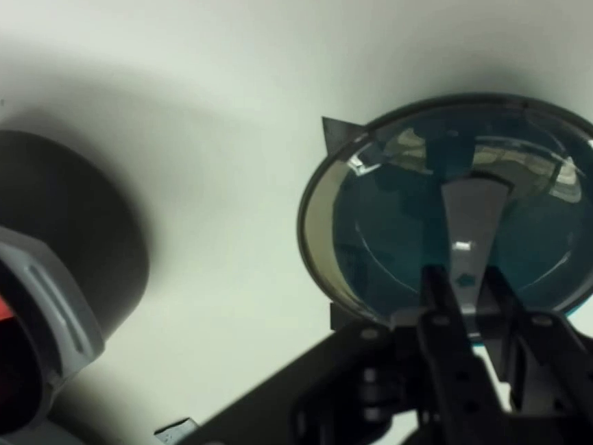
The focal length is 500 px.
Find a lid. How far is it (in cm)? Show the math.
Pixel: (487, 170)
Endpoints: (460, 96), (472, 287)
Size in the image = √((472 − 460)² + (287 − 96)²) = 191 px
Real size ≈ 6.2 cm
Distance = focal length × real size ÷ size in the image = 500 × 6.2 ÷ 191 = 16.2 cm
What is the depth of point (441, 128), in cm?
16.3
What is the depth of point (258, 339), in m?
0.29
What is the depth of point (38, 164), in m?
0.21
